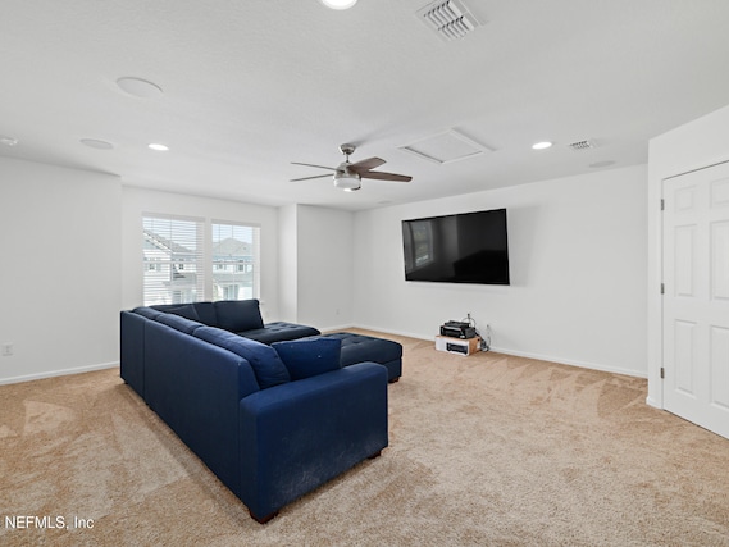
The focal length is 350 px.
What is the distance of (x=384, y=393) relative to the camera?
2463mm

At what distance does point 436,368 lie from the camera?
181 inches

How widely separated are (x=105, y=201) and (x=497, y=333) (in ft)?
19.0

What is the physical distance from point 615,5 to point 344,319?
6.53 metres

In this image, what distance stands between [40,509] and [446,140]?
3873 millimetres

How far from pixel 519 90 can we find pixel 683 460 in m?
2.77

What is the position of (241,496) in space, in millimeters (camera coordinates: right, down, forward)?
(-663, 1202, 1904)

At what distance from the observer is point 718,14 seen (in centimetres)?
171

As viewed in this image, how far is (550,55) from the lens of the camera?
79.7 inches

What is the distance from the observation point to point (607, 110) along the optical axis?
2750 mm

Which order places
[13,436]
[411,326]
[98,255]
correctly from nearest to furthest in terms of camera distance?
[13,436], [98,255], [411,326]

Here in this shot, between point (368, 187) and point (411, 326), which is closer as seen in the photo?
point (368, 187)

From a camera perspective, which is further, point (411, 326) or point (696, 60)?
point (411, 326)

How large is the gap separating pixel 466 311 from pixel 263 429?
4675mm

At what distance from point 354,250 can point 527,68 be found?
577 centimetres

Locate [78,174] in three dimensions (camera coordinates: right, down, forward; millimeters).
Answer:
(-3534, -1218, 4368)

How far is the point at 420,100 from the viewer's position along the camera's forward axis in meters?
2.55

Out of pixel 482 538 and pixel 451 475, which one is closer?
pixel 482 538

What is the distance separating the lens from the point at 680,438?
2.72 meters

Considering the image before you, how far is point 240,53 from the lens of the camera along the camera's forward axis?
1.99 metres

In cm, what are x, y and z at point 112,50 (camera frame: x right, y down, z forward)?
(-141, -124, 197)

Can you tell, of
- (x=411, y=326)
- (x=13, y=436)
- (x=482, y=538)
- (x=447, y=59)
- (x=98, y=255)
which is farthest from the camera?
(x=411, y=326)

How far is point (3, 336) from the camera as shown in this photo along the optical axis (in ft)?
12.9
